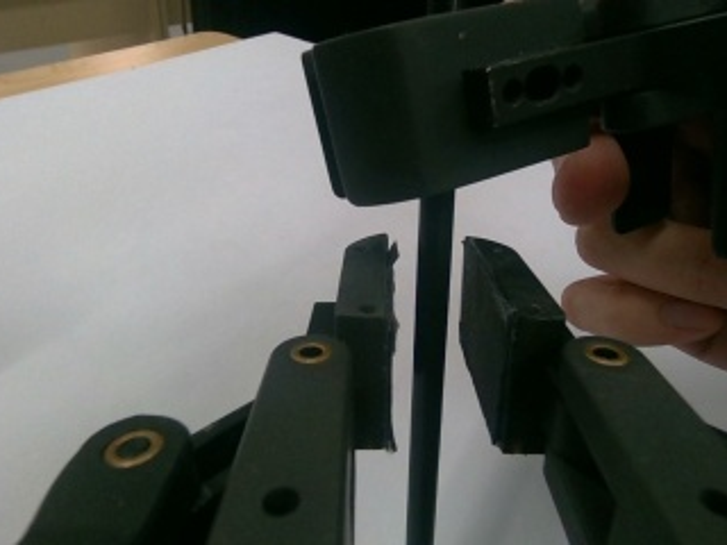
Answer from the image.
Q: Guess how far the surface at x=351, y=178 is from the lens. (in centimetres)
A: About 7.3 centimetres.
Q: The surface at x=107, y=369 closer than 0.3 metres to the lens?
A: Yes.
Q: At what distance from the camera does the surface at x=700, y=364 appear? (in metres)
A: About 0.224 metres.
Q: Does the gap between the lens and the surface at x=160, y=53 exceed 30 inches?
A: No.
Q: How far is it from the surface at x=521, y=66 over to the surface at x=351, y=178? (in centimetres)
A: About 2.8 centimetres.
